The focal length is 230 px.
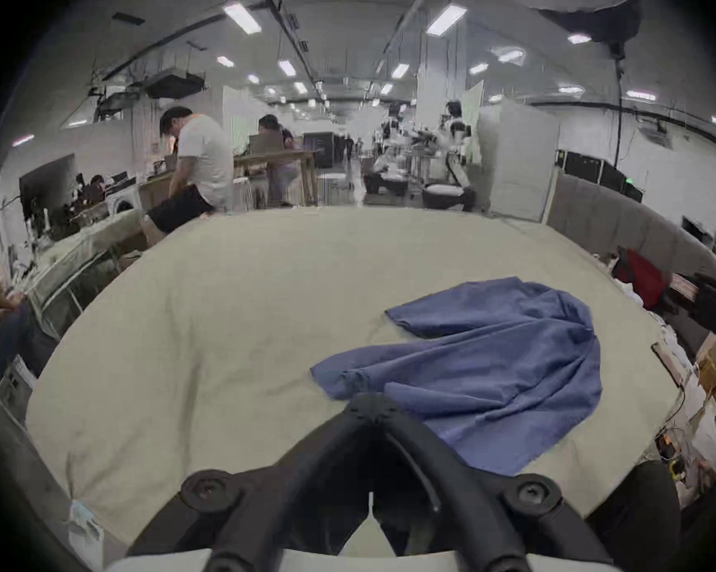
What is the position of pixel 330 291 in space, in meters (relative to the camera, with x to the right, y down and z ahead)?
(-0.055, 0.011, 0.457)

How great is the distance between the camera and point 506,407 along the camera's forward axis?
22.9 cm

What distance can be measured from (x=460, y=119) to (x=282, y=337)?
321.2 centimetres

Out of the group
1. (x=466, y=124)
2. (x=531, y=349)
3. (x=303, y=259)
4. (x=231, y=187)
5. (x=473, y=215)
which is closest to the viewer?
(x=531, y=349)

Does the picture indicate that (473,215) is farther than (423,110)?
No

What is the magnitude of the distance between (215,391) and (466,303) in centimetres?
44.1

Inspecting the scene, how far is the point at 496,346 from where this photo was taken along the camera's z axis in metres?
0.299

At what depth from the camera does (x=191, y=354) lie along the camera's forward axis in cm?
30.3

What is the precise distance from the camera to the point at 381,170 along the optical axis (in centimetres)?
349.8

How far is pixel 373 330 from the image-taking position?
0.367 metres

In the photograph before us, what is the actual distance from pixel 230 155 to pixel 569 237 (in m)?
2.092

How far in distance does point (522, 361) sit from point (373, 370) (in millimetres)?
226

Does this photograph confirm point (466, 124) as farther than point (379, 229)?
Yes

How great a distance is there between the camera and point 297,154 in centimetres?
154.5

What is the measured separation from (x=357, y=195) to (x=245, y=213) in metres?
2.844

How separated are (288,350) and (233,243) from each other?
1.692ft

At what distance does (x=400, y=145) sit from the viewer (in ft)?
10.260

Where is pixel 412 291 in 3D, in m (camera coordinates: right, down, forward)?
(0.109, 0.012, 0.461)

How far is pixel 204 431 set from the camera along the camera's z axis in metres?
0.205

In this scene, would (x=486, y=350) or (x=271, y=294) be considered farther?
(x=271, y=294)

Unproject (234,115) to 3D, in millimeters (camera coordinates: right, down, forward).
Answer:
(-3637, -4970, 5060)

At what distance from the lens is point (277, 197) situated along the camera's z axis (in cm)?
221.0

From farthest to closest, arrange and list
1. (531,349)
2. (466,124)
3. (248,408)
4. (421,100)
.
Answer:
(421,100), (466,124), (531,349), (248,408)
